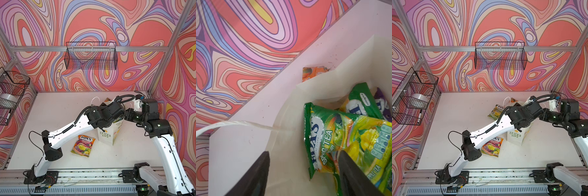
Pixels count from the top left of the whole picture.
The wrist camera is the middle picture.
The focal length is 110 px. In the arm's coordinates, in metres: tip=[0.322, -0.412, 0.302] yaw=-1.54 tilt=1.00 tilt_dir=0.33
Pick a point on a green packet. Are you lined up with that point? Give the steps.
Green packet: pixel (339, 135)
Going straight down, the gripper lands at: (330, 157)
Error right in the picture ≈ 0.024 m
Error up in the picture ≈ 0.027 m
Picture right, in the arm's axes = (cos(yaw), sin(yaw)) = (cos(-1.54), sin(-1.54)) = (0.031, -1.000)
Picture up, in the arm's axes = (-sin(yaw), cos(yaw)) = (1.000, 0.031)
Move = error right · picture right + error up · picture up = 0.024 · (0.031, -1.000) + 0.027 · (1.000, 0.031) = (0.028, -0.023) m
New position = tip + move = (0.322, -0.412) + (0.028, -0.023) = (0.350, -0.435) m
Distance to move = √(0.028² + (-0.023)²) = 0.036 m
Lined up (within 0.02 m)? 0.036 ≥ 0.02, so no
